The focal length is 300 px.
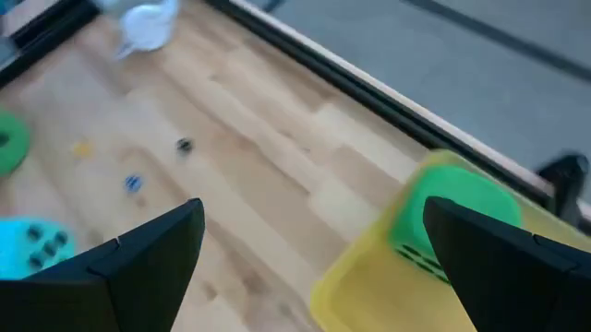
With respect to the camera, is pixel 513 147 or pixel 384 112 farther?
pixel 513 147

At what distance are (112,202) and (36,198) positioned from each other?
0.387 feet

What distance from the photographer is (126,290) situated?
6.4cm

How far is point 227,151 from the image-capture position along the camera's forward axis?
1.250ft

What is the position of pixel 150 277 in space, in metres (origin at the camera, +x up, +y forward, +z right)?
(-0.027, 0.073, -0.035)

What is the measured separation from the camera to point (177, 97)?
431 millimetres

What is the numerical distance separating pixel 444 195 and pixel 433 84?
1194 millimetres

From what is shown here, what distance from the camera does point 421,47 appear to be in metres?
1.36

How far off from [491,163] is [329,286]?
0.673 ft

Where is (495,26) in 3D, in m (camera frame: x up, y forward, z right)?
(0.638, 1.365, 0.921)

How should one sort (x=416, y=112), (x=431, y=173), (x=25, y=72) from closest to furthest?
(x=431, y=173) < (x=416, y=112) < (x=25, y=72)

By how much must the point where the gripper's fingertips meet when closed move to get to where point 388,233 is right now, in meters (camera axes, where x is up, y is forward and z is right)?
(-0.042, 0.156, 0.072)

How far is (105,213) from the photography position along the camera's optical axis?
37.5cm

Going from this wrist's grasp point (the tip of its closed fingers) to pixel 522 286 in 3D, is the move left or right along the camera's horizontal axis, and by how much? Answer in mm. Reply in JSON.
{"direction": "right", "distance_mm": 41}

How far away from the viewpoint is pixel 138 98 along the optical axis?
443mm

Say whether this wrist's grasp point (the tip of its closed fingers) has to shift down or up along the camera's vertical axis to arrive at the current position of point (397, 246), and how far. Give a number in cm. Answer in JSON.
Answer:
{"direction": "down", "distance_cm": 5.3}

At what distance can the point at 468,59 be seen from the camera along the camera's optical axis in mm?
1299

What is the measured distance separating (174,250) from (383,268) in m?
0.26

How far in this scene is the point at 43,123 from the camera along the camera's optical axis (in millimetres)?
455

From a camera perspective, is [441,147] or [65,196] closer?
[441,147]

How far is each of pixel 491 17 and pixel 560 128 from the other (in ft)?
2.06

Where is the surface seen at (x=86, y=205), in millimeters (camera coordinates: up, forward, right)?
(-51, 384, -268)

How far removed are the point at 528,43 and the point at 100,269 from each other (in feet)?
5.63

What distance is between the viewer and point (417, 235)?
0.762ft

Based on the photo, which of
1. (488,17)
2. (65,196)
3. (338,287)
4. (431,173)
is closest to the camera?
(431,173)

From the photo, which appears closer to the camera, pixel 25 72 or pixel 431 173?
pixel 431 173

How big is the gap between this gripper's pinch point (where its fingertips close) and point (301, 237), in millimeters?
222
